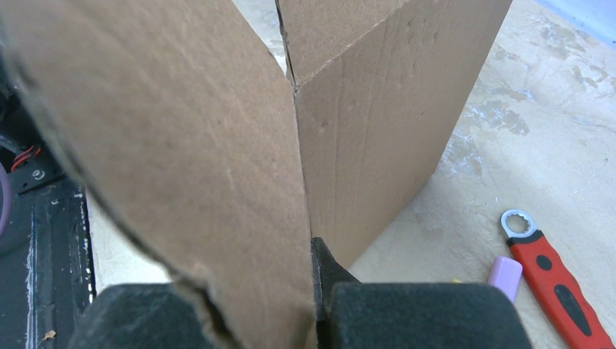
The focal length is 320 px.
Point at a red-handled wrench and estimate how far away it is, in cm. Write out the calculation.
Pixel: (545, 272)
Edge pixels: (534, 296), (570, 273)
Size in the image = sqrt((570 - 534)^2 + (296 - 273)^2) = 43 px
Physical size ≈ 3.8 cm
Depth = focal length * physical size / size in the image = 320 * 3.8 / 43 = 28.3 cm
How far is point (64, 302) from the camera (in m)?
0.339
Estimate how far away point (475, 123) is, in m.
0.382
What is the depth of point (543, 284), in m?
0.275
